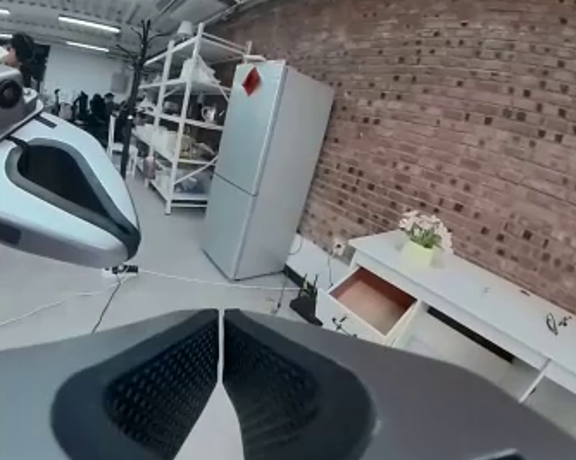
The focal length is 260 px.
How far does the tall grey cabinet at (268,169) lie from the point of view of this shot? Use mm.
Close to 1644 mm.
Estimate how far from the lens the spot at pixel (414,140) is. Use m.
Close to 1.512 m.
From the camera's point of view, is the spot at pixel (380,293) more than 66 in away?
no
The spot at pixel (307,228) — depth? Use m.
Its depth is about 2.145 m.
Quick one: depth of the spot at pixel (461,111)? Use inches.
It's roughly 51.2 in from the lens.
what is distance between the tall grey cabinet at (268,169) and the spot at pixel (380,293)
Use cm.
I get 96.8 cm.
